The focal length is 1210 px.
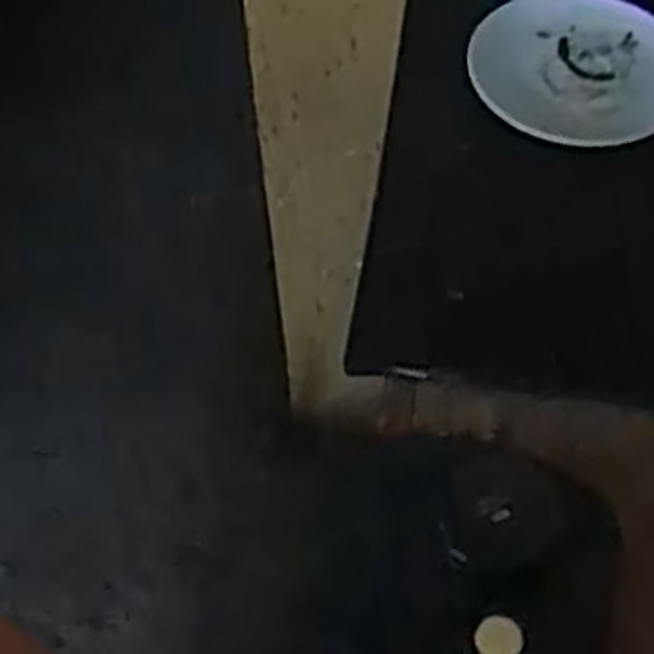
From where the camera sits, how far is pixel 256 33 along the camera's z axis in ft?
3.762

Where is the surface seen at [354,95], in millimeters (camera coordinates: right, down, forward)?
(27, -226, 1175)

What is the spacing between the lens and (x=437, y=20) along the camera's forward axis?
36.05 inches

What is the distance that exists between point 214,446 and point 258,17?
0.616m

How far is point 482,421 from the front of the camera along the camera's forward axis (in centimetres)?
68.9

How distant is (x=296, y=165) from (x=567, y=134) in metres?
0.503

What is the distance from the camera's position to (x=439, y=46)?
89.6 cm

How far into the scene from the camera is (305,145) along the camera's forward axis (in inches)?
48.51

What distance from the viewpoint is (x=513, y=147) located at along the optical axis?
803mm

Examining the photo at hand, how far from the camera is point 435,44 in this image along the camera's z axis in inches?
35.48

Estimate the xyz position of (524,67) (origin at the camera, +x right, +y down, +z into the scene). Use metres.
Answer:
(0.143, -0.189, 0.867)

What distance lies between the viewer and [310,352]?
1459mm

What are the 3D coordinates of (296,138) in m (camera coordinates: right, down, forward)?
(-0.031, -0.191, 1.229)

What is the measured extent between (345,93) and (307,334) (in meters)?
0.364

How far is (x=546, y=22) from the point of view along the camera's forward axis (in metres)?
0.890

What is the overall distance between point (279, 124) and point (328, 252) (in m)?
0.196

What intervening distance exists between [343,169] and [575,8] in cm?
38.3

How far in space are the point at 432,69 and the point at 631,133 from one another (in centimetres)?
15.8
